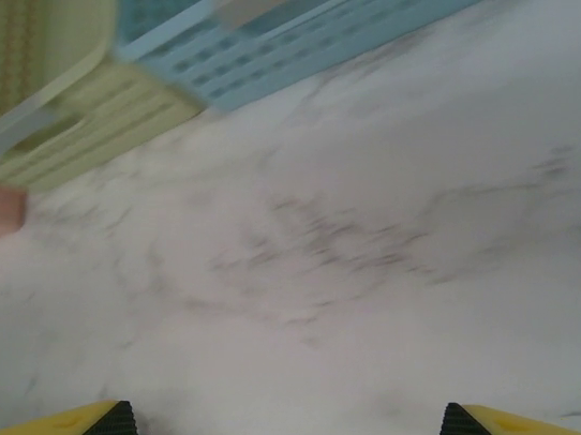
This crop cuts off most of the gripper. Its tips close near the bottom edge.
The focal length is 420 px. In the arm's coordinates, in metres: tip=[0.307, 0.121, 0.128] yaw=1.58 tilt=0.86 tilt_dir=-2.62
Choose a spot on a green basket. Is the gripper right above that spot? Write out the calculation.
Green basket: at (29, 75)
Spot straight below the gripper: (416, 397)
Error right in the picture ≈ -0.328 m
Error up in the picture ≈ 0.280 m
Picture right, in the arm's axes = (cos(yaw), sin(yaw)) = (cos(1.58), sin(1.58)) = (-0.009, 1.000)
Picture up, in the arm's axes = (-sin(yaw), cos(yaw)) = (-1.000, -0.009)
Move = error right · picture right + error up · picture up = -0.328 · (-0.009, 1.000) + 0.280 · (-1.000, -0.009) = (-0.277, -0.331) m
Goal = tip + move = (0.307, 0.121) + (-0.277, -0.331) = (0.030, -0.210) m
Length of the move = √((-0.277)² + (-0.331)²) = 0.432 m
Lined up (within 0.02 m)? 0.432 ≥ 0.02, so no
